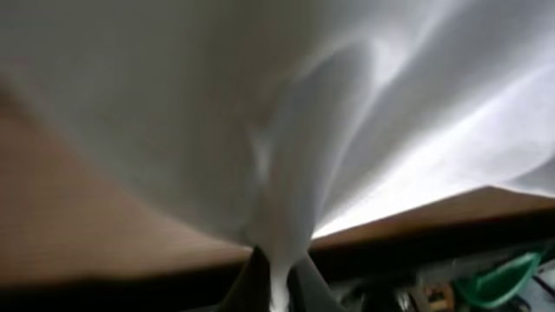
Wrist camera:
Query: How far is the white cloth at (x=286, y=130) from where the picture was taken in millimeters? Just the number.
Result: 85
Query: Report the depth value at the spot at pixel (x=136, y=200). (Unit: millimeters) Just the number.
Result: 90
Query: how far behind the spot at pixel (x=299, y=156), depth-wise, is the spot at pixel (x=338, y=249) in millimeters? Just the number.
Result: 71
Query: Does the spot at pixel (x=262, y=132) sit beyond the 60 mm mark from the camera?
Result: Yep.
